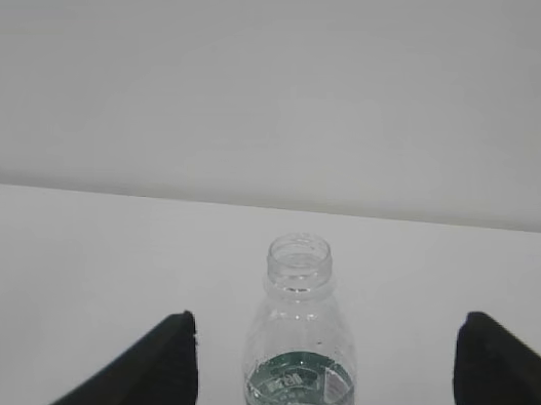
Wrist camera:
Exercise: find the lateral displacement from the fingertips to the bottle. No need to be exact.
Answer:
Just about 1 cm left.
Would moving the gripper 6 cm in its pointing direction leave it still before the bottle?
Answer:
yes
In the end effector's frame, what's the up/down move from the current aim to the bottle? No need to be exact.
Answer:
Go 9 cm down.
